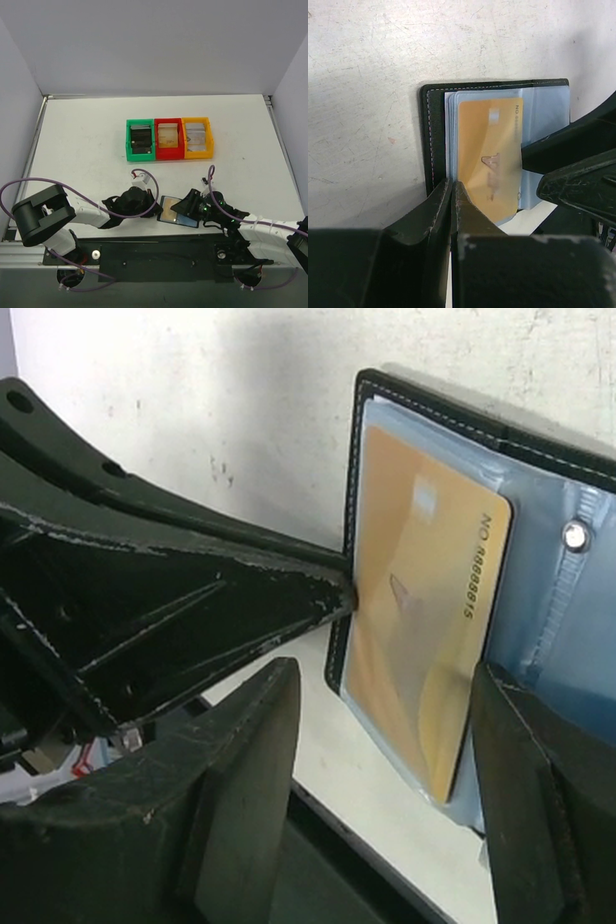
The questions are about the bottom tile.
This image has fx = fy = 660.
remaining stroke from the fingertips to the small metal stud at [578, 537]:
0.6 centimeters
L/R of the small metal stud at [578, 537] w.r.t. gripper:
right
